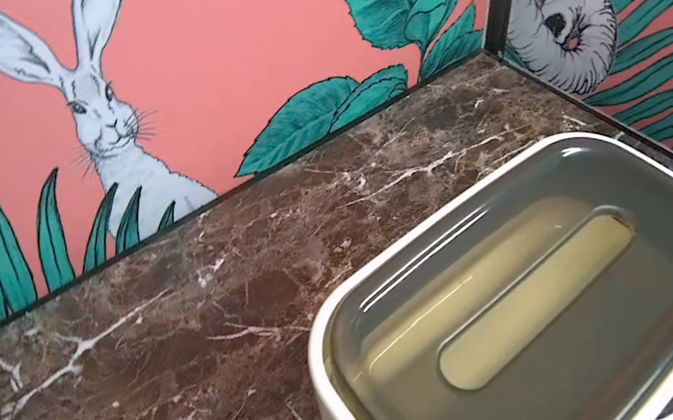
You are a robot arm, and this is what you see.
the point at (x=464, y=282) depth: 202 mm.
more distant: the point at (x=393, y=322) or the point at (x=73, y=211): The point at (x=73, y=211).
the point at (x=314, y=306)/the point at (x=530, y=346) closer to camera: The point at (x=530, y=346).
est. distance the point at (x=314, y=306) to the point at (x=393, y=322): 385 mm.
